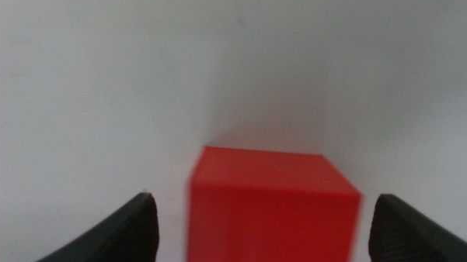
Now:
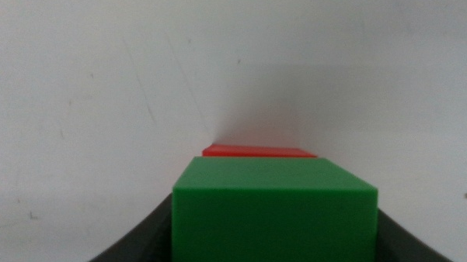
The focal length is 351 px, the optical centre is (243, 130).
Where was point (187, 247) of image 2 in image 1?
moved
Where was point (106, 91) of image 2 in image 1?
[65, 75]
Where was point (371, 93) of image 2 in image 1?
[417, 89]
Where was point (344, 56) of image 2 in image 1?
[386, 38]
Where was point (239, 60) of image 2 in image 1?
[244, 39]
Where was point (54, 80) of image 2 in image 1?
out of view
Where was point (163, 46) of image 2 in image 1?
[142, 16]
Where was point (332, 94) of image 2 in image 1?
[365, 90]
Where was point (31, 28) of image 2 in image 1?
out of view
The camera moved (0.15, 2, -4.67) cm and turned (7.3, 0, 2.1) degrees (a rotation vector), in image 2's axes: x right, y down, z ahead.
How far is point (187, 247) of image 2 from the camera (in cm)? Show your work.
Same point in image 1: it moved, so can't triangulate
Depth ≈ 9.2 cm
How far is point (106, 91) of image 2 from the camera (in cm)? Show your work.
Same point in image 1: (65, 75)
Lens distortion: small
With the camera's turn undone = (65, 75) rotated by (-7.3, 0, -2.1) degrees = (66, 127)
Disparity in x = 66 - 106 = -40 px
Pixels from centre = 66 - 243 = -177 px
Depth = (focal length × move right - pixels from centre × move ahead) / disparity = (351 × 0.15 - (-177) × (-4.67)) / (-40) = (52.65 - 826.59) / (-40) = -773.94 / (-40) = 19.3 cm
